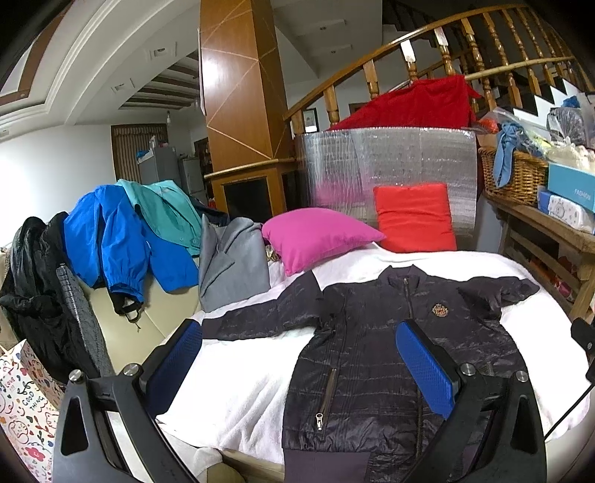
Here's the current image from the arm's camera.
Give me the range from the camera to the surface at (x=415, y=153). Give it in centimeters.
99.2 cm
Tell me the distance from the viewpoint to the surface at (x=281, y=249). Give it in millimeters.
786 mm
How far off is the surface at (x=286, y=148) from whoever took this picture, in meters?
1.182 m
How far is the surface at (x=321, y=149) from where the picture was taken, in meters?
1.132 m
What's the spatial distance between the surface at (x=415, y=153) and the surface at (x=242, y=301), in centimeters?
108.7 cm
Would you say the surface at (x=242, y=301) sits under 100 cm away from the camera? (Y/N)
Y
